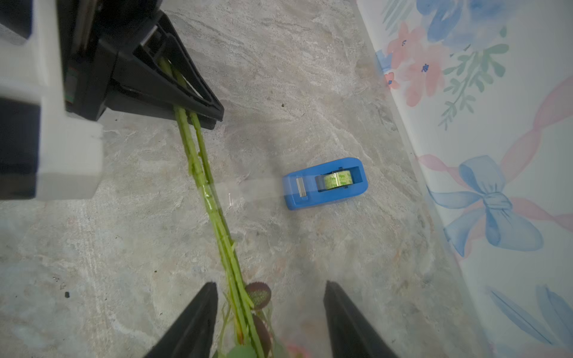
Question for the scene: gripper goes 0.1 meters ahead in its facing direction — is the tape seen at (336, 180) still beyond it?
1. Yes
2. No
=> 1
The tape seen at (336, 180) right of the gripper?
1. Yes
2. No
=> 1
